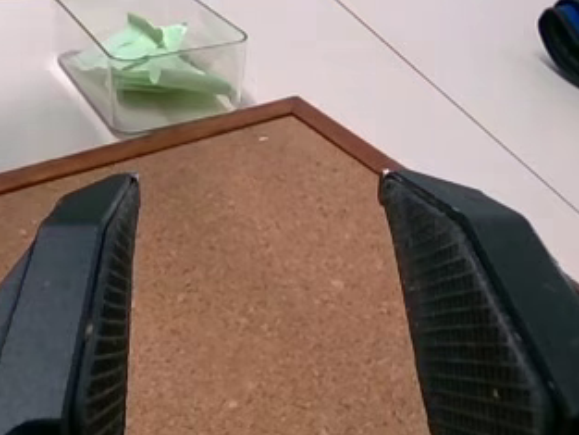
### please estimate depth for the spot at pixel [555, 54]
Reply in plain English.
It's roughly 0.60 m from the lens.

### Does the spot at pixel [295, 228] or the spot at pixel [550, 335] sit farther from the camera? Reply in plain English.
The spot at pixel [295, 228] is further away.

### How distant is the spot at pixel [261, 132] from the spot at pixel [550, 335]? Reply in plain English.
Around 0.40 m.

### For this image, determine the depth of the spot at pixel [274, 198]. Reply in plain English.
Depth: 0.40 m.

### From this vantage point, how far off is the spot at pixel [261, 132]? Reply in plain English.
Looks like 0.46 m.

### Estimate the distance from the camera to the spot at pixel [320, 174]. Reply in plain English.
About 0.43 m from the camera.

